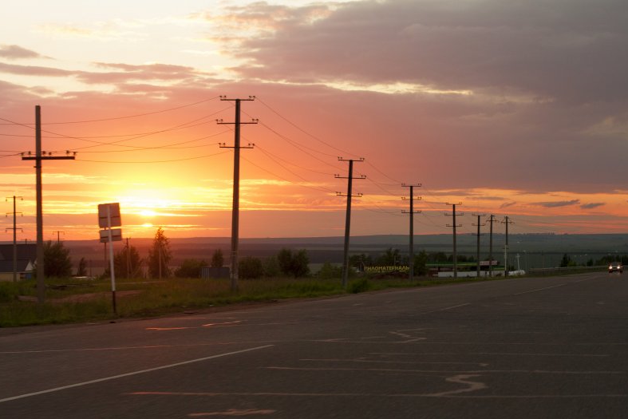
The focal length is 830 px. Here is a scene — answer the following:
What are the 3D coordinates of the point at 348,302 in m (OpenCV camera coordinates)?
(1.54, 4.15, 37.41)

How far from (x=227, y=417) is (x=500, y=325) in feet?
46.2

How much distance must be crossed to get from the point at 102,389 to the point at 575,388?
634cm

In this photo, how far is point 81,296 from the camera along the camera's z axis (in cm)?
6236

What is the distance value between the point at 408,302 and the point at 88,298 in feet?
90.7

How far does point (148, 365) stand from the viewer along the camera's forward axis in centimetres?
1371

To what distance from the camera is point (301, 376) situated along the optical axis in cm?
1234

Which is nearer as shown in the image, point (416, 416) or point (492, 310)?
point (416, 416)

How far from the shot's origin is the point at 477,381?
11.8 m

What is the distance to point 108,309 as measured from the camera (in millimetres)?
31691

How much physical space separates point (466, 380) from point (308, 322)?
12.0 meters

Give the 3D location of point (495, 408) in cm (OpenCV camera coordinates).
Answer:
(211, 231, 970)

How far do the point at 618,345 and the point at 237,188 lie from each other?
3489 centimetres

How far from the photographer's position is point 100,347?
17057 millimetres

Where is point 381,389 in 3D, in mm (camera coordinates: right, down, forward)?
(891, 2385, 11104)

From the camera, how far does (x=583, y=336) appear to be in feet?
61.3

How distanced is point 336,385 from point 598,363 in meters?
5.07

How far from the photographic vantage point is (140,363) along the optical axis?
14.1 metres

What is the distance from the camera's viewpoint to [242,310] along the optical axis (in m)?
32.1

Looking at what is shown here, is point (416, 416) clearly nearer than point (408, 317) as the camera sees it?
Yes

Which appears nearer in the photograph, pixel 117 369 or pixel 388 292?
pixel 117 369

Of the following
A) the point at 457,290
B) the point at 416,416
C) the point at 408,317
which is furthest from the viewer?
the point at 457,290

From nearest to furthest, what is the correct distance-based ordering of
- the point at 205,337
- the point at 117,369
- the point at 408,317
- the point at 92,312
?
the point at 117,369, the point at 205,337, the point at 408,317, the point at 92,312
